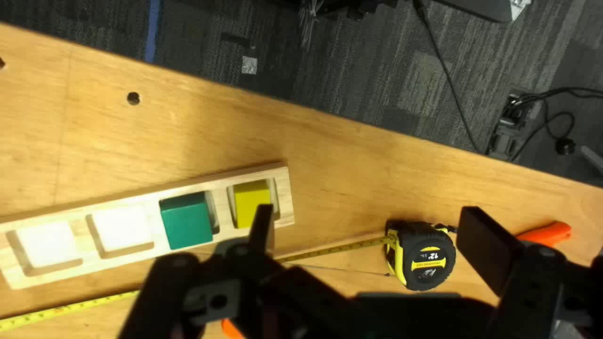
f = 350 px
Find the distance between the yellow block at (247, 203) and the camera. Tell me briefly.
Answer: About 26.9 cm from the camera.
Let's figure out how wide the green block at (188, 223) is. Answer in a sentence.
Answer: I'd estimate 3.4 cm.
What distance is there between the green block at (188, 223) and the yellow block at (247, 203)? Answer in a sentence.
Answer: It comes to 4.6 cm.
